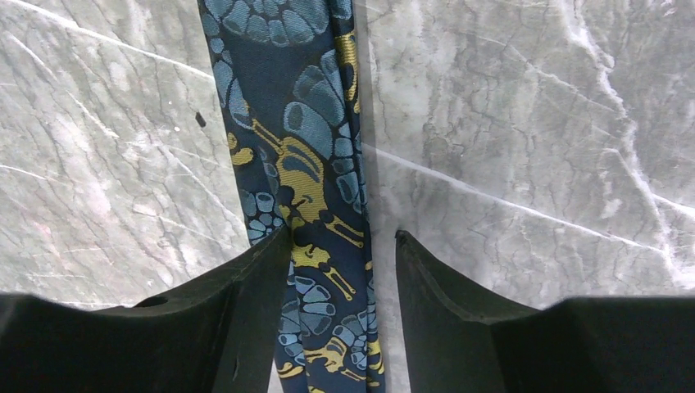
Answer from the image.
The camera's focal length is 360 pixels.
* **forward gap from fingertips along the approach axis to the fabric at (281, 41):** 0.02 m
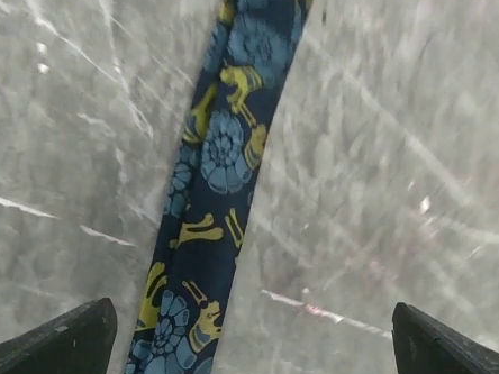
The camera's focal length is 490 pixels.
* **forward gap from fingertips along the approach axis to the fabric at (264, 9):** 0.19 m
